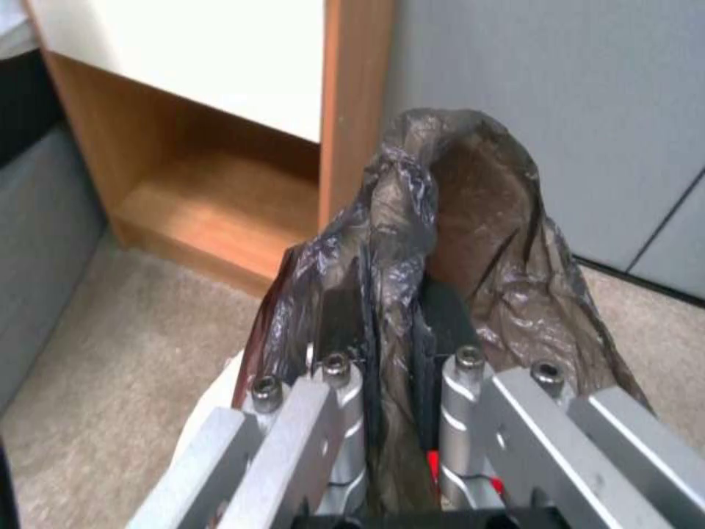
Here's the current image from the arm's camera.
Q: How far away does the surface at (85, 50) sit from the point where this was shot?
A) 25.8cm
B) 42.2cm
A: B
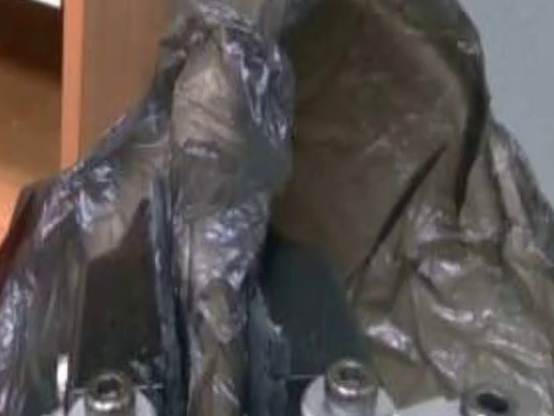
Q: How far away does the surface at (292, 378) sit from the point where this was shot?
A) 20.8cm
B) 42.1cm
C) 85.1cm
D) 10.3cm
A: D
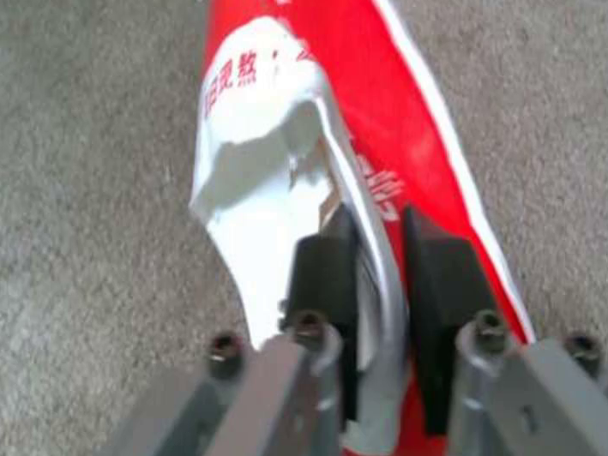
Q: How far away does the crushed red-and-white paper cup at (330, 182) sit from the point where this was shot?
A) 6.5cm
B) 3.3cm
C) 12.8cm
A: C
